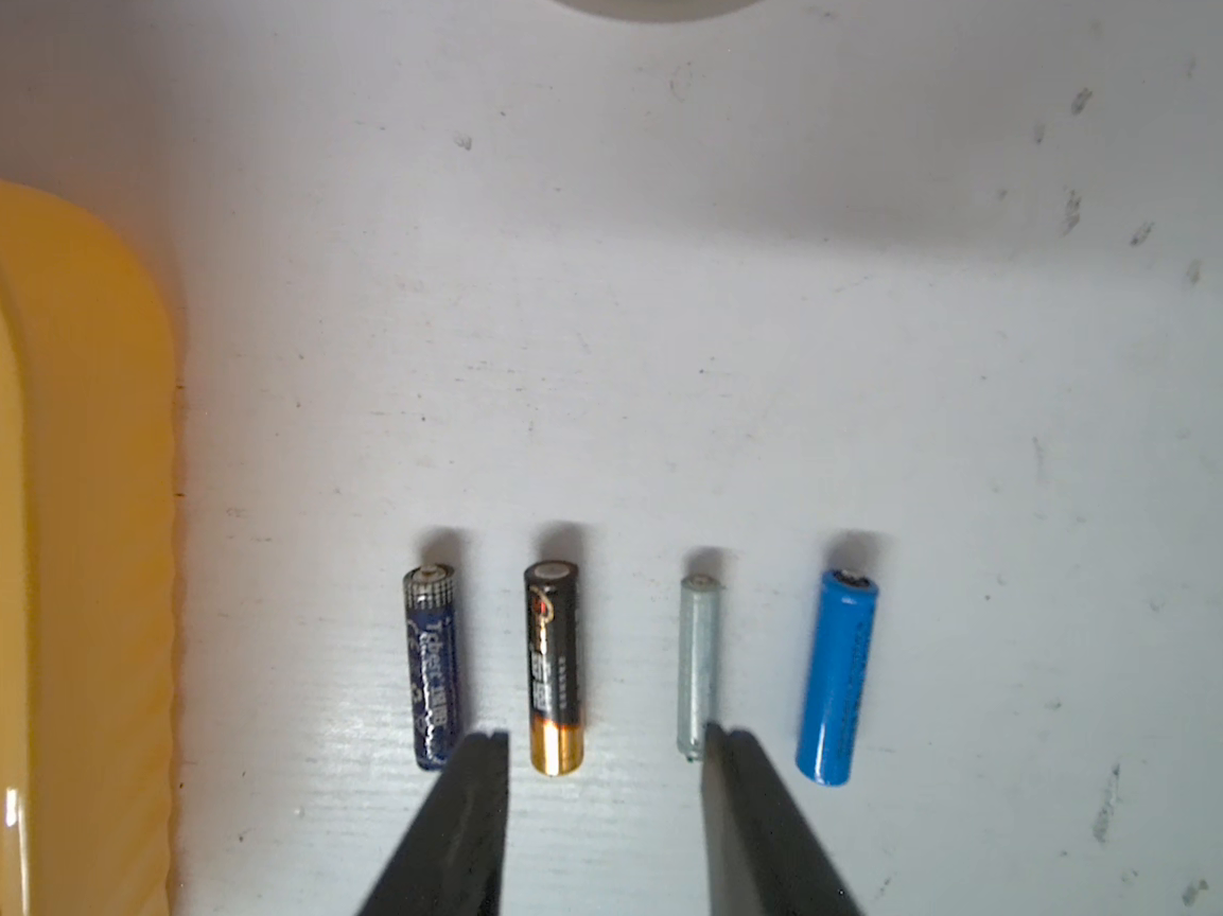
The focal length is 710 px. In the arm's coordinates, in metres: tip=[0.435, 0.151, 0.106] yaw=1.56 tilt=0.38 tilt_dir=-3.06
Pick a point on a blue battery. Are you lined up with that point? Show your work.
Blue battery: pixel (846, 608)
Spot straight below the gripper: (610, 537)
Offset right in the image ≈ 0.059 m
Offset up in the image ≈ -0.012 m
Image right, in the arm's axes = (cos(yaw), sin(yaw)) = (cos(1.56), sin(1.56)) = (0.011, 1.000)
Image up, in the arm's axes = (-sin(yaw), cos(yaw)) = (-1.000, 0.011)
Move = offset right × image right + offset up × image up = 0.059 × (0.011, 1.000) + (-0.012) × (-1.000, 0.011) = (0.013, 0.059) m
Target = tip + move = (0.435, 0.151) + (0.013, 0.059) = (0.448, 0.210) m
Distance to move = √(0.013² + 0.059²) = 0.060 m
Lined up (within 0.02 m)? 0.060 ≥ 0.02, so no
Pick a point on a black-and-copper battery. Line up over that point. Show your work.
Black-and-copper battery: pixel (549, 581)
Spot straight below the gripper: (610, 537)
Offset right in the image ≈ -0.015 m
Offset up in the image ≈ -0.007 m
Image right, in the arm's axes = (cos(yaw), sin(yaw)) = (cos(1.56), sin(1.56)) = (0.011, 1.000)
Image up, in the arm's axes = (-sin(yaw), cos(yaw)) = (-1.000, 0.011)
Move = offset right × image right + offset up × image up = -0.015 × (0.011, 1.000) + (-0.007) × (-1.000, 0.011) = (0.007, -0.015) m
Target = tip + move = (0.435, 0.151) + (0.007, -0.015) = (0.442, 0.136) m
Distance to move = √(0.007² + (-0.015)²) = 0.017 m
Lined up before the move (within 0.02 m)? 0.017 < 0.02, so yes
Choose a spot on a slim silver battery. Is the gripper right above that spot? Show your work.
Slim silver battery: pixel (698, 589)
Spot straight below the gripper: (610, 537)
Offset right in the image ≈ 0.023 m
Offset up in the image ≈ -0.011 m
Image right, in the arm's axes = (cos(yaw), sin(yaw)) = (cos(1.56), sin(1.56)) = (0.011, 1.000)
Image up, in the arm's axes = (-sin(yaw), cos(yaw)) = (-1.000, 0.011)
Move = offset right × image right + offset up × image up = 0.023 × (0.011, 1.000) + (-0.011) × (-1.000, 0.011) = (0.011, 0.023) m
Target = tip + move = (0.435, 0.151) + (0.011, 0.023) = (0.446, 0.174) m
Distance to move = √(0.011² + 0.023²) = 0.025 m
Lined up (within 0.02 m)? 0.025 ≥ 0.02, so no
